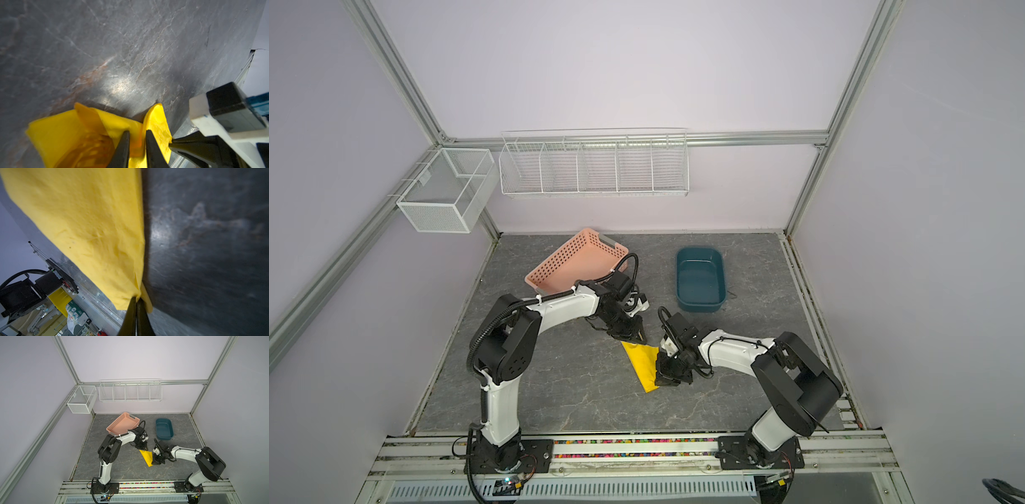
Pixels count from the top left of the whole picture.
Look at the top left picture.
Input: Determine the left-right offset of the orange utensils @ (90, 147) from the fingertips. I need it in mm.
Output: 37 millimetres left.
